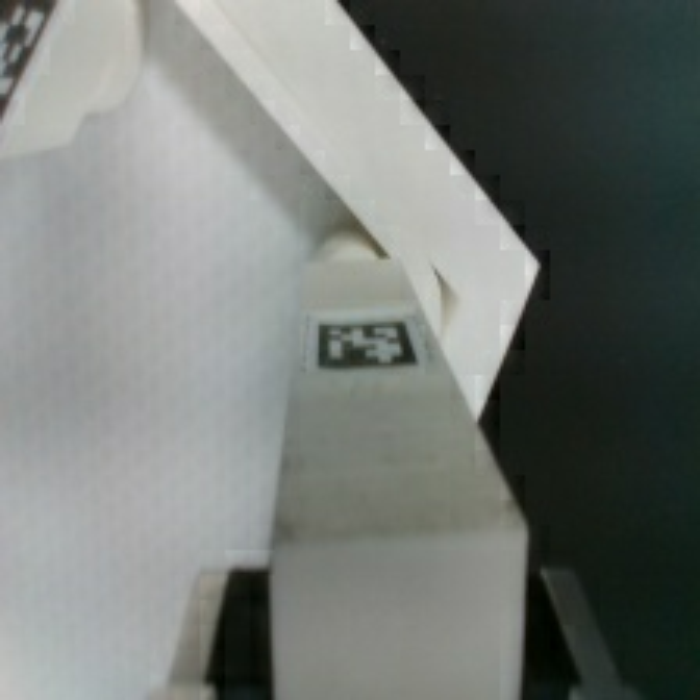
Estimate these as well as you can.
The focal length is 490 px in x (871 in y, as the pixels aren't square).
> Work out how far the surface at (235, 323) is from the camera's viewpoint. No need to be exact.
Approximately 7 inches.
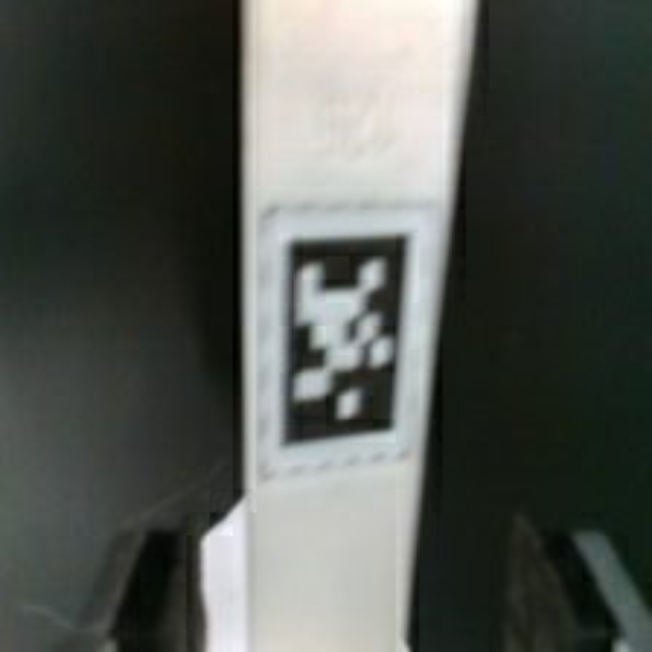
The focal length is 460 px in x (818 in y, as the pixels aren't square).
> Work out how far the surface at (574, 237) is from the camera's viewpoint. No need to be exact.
Approximately 4 inches.
